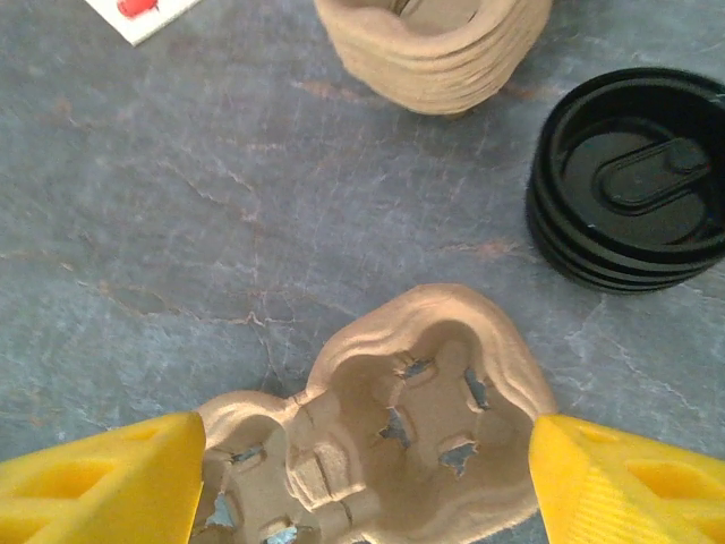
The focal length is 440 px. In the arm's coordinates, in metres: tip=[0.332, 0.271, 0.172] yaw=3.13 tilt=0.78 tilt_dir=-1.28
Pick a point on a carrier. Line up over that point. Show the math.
Carrier: at (408, 421)
Going straight down, the gripper lands at: (448, 410)
Gap right in the image ~ -0.021 m
Gap up in the image ~ -0.005 m
Image right, in the arm's axes = (cos(yaw), sin(yaw)) = (cos(3.13), sin(3.13)) = (-1.000, 0.012)
Image up, in the arm's axes = (-sin(yaw), cos(yaw)) = (-0.012, -1.000)
Move = gap right * image right + gap up * image up = -0.021 * (-1.000, 0.012) + (-0.005) * (-0.012, -1.000) = (0.021, 0.005) m
Goal = tip + move = (0.332, 0.271) + (0.021, 0.005) = (0.353, 0.276) m
Length of the move = sqrt(0.021**2 + 0.005**2) = 0.022 m
Lined up before the move (within 0.02 m)? 0.022 >= 0.02, so no
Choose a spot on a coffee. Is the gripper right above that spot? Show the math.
Coffee: at (629, 183)
Going straight down, the gripper lands at: (448, 410)
Gap right in the image ~ 0.089 m
Gap up in the image ~ 0.095 m
Image right, in the arm's axes = (cos(yaw), sin(yaw)) = (cos(3.13), sin(3.13)) = (-1.000, 0.012)
Image up, in the arm's axes = (-sin(yaw), cos(yaw)) = (-0.012, -1.000)
Move = gap right * image right + gap up * image up = 0.089 * (-1.000, 0.012) + 0.095 * (-0.012, -1.000) = (-0.090, -0.094) m
Goal = tip + move = (0.332, 0.271) + (-0.090, -0.094) = (0.242, 0.177) m
Length of the move = sqrt((-0.090)**2 + (-0.094)**2) = 0.130 m
Lined up (within 0.02 m)? 0.130 >= 0.02, so no
